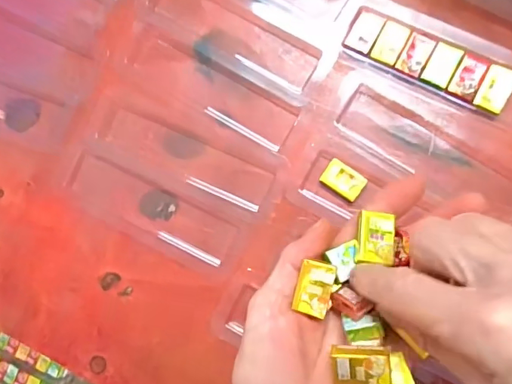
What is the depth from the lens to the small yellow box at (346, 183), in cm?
28.0
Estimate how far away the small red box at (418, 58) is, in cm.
27.7
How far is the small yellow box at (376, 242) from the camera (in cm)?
21.5
